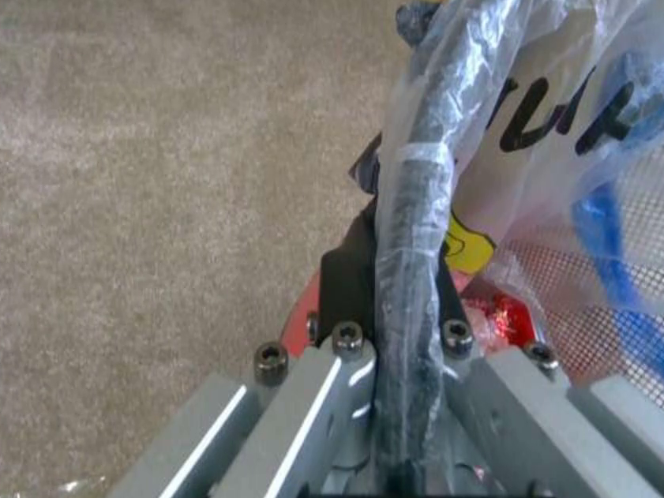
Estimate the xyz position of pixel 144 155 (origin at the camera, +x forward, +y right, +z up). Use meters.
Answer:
(0.511, -0.247, 0.093)

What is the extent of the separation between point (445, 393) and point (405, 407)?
0.42 inches

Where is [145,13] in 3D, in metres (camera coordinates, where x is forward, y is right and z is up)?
(0.602, -0.290, 0.275)

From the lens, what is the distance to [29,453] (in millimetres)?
367

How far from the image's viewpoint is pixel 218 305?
462 mm

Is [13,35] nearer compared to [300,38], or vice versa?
[13,35]

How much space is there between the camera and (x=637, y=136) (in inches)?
6.72

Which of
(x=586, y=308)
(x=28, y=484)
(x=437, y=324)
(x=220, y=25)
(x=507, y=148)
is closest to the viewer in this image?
(x=437, y=324)

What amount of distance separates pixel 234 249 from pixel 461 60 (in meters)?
0.420

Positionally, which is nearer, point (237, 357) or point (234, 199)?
point (237, 357)

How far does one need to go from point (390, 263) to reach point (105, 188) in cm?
48.7

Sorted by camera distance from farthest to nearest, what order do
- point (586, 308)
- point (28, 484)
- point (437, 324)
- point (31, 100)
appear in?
point (31, 100) → point (28, 484) → point (586, 308) → point (437, 324)

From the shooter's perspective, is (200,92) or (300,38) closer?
(200,92)

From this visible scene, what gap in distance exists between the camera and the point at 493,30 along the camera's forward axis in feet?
0.349

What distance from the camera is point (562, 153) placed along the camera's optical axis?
0.169m

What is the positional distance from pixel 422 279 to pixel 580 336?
0.616ft

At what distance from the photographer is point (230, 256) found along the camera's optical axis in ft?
1.600

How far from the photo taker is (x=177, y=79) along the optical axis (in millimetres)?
569

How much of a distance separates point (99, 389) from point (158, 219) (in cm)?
16.1

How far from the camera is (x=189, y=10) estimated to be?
626 millimetres

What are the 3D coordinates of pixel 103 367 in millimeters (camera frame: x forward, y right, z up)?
(408, -239, -93)

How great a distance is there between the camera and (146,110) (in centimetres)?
53.7

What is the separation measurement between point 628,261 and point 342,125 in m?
0.462
